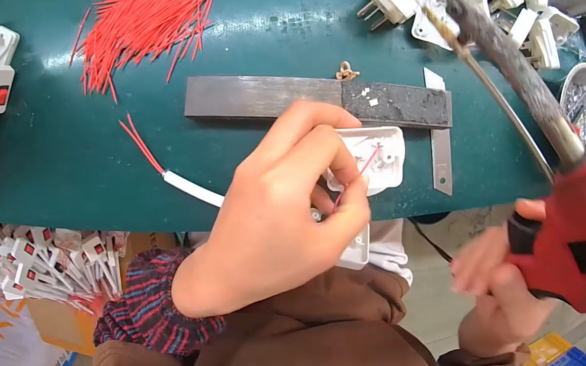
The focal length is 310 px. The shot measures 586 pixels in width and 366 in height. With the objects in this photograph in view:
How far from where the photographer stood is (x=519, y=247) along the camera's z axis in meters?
0.137

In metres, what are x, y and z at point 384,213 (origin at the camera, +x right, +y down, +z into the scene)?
(0.071, 0.025, 0.230)

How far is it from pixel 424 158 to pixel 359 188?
89 millimetres

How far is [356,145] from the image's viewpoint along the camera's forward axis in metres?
0.190

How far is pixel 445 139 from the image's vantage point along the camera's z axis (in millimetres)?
221

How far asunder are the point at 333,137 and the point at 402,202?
105 millimetres

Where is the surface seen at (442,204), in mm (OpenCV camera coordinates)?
(124, 20, 232)

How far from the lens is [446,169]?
22.5 cm

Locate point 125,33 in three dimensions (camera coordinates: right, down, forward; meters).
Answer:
(-0.134, -0.112, 0.191)

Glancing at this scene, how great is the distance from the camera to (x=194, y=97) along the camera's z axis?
192 millimetres

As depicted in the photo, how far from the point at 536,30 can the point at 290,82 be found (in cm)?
23.2

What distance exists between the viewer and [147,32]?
194mm

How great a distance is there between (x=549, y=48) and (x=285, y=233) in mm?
268

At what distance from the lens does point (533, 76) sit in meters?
0.086

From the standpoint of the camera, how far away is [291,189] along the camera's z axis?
14.0 centimetres

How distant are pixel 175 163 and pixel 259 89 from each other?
0.084m

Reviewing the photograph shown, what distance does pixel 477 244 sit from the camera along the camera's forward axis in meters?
0.168
